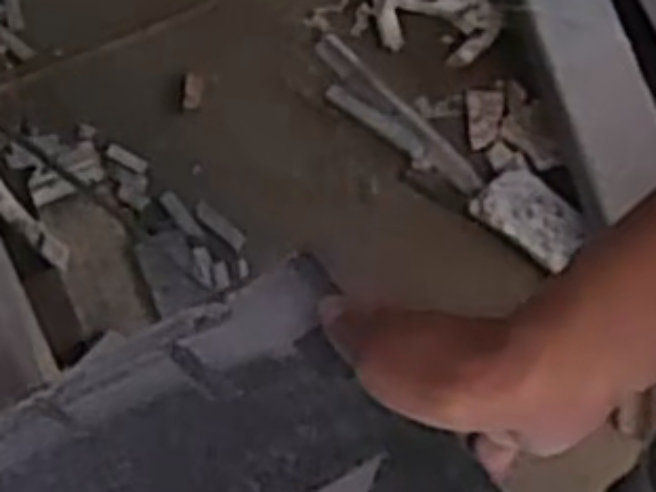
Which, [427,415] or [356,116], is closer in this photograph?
[427,415]

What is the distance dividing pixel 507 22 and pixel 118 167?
541 millimetres

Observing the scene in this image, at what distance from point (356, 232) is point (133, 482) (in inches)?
39.42

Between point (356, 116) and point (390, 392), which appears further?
point (356, 116)

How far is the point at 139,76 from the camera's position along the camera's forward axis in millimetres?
1624

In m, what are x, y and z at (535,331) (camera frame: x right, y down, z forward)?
(0.083, 0.034, 0.518)

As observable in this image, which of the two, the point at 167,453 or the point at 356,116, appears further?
the point at 356,116

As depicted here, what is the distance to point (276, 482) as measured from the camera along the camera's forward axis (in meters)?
0.58

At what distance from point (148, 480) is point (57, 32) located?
49.42 inches

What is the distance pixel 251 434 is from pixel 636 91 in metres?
1.05

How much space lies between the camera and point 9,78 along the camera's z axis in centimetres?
159.7

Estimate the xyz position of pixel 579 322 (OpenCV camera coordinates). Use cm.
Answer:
(9.8, 3.0, 50.5)

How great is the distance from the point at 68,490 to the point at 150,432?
0.05m

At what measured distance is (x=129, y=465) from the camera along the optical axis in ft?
1.84

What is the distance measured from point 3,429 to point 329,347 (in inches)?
6.48

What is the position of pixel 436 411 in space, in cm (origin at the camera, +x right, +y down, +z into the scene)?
(4.6, 7.0, 55.0)

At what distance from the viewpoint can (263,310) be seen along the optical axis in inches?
24.57

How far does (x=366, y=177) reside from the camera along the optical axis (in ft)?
5.21

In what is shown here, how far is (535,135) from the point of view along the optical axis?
5.292 feet

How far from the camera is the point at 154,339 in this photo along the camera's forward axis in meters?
0.60

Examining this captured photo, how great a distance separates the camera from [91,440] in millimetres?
560
